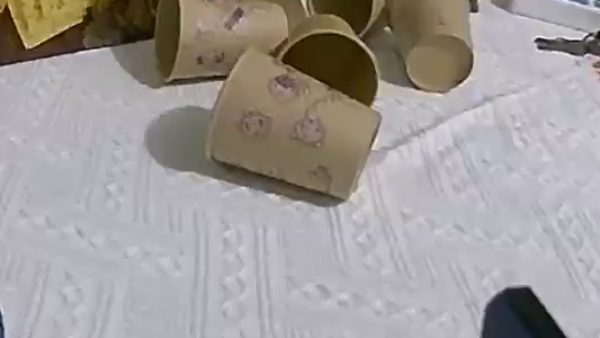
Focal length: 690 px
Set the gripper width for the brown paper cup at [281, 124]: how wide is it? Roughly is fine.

I'd put it at 0.06 m.

